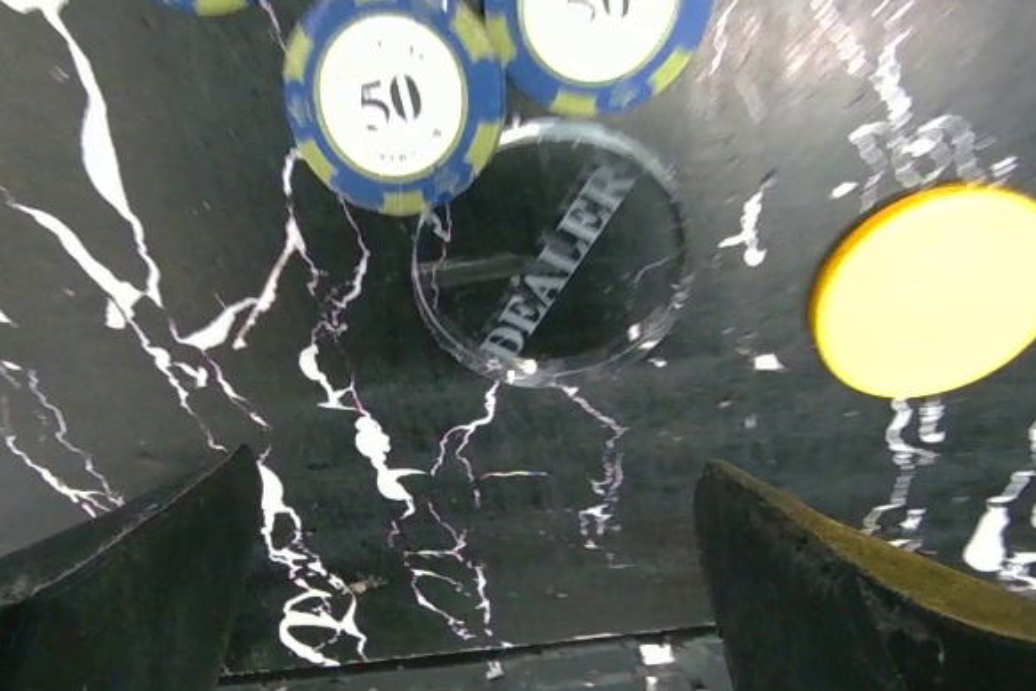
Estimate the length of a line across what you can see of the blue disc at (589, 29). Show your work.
Real size ~ 3.9 cm
Endpoints: (488, 29), (705, 29)
Size in the image = 705 - 488 = 217 px
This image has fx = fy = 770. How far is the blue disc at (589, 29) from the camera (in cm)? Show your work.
Depth = focal length * real size / size in the image = 770 * 3.9 / 217 = 13.8 cm
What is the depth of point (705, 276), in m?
0.167
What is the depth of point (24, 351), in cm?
18.0
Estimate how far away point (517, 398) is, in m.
0.187
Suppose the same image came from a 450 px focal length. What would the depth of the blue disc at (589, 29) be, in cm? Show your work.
Depth = focal length * real size / size in the image = 450 * 3.9 / 217 = 8.1 cm
